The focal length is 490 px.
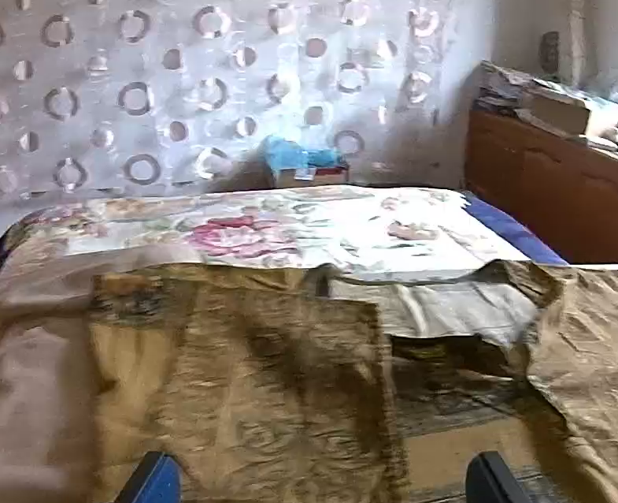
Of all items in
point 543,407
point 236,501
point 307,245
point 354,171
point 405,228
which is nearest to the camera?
point 236,501

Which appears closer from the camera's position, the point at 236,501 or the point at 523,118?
the point at 236,501

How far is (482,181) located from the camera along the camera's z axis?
226.8 cm

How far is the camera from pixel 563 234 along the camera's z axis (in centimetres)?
177.8

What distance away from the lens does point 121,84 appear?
1819mm

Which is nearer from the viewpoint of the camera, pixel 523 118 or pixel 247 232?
pixel 247 232

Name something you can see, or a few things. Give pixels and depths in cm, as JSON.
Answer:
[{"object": "beige pillow", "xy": [20, 432], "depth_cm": 20.1}, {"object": "floral bedspread", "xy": [303, 227], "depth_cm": 123.3}, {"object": "wooden cabinet", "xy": [610, 203], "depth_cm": 153.6}, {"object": "gold-brown patterned garment", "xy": [413, 456], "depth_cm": 23.1}]

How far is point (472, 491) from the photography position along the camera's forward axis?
3.74 inches

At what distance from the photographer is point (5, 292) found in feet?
1.050

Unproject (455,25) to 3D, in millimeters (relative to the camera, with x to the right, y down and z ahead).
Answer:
(678, -1110, 2095)

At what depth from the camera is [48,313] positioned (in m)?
0.298

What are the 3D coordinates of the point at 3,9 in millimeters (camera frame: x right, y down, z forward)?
(-1224, -1056, 1527)

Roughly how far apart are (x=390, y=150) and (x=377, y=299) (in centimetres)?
197.7

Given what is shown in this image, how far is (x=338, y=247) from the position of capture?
1127mm

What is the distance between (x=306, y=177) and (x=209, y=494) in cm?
180.0

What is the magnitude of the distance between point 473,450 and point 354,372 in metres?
0.082

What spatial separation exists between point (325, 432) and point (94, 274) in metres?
0.205

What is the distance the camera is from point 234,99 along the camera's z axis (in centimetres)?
199.4
